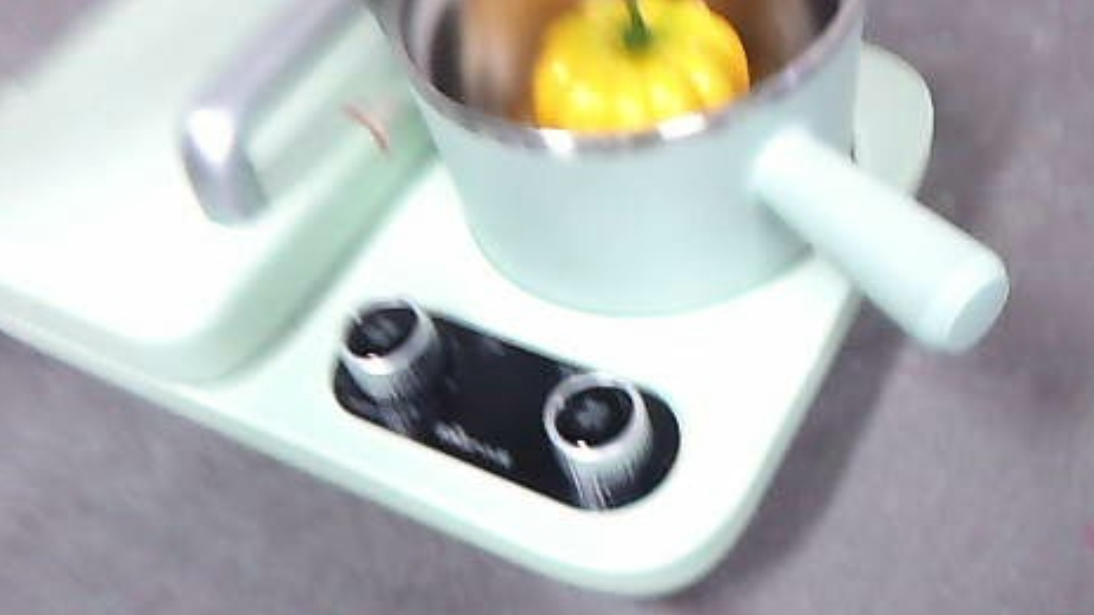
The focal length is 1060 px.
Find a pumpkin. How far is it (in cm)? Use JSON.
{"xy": [635, 60], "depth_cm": 36.9}
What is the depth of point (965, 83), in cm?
50.9
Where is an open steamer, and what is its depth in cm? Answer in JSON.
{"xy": [635, 201], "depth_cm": 33.3}
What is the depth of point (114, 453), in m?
0.448
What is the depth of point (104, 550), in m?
0.422
